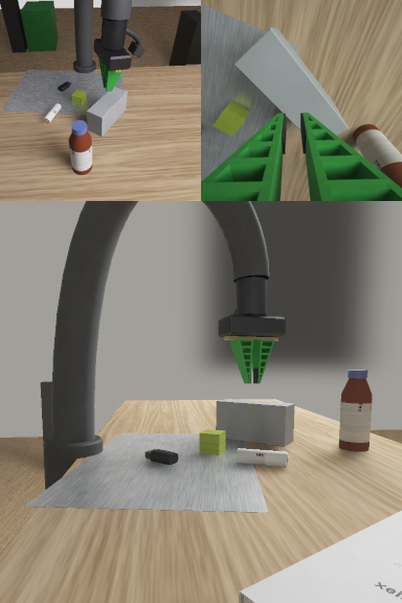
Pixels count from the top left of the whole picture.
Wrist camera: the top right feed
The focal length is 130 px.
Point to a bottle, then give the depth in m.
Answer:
(389, 160), 0.183 m

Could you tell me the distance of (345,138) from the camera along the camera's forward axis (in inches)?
10.29

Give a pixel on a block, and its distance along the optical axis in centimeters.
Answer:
(288, 81), 12.7 centimeters

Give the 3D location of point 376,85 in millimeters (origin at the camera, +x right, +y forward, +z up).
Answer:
(116, 214, 23)

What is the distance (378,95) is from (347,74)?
0.07 m

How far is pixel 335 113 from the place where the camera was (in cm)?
14.8

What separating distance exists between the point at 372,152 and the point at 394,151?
0.03m

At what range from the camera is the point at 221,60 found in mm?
178

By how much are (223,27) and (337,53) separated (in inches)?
6.07

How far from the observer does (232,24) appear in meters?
0.16

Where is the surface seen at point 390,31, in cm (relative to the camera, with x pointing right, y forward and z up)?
(11.5, 18.0, 8.9)

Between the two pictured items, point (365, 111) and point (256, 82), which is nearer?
point (256, 82)

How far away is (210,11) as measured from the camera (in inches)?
6.00

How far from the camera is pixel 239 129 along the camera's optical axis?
0.23 m

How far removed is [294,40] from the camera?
175mm

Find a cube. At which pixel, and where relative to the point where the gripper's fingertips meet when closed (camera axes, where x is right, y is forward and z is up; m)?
(231,119), offset (-0.095, 0.078, -0.010)

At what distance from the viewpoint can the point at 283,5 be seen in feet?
0.51

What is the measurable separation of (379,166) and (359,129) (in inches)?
2.74
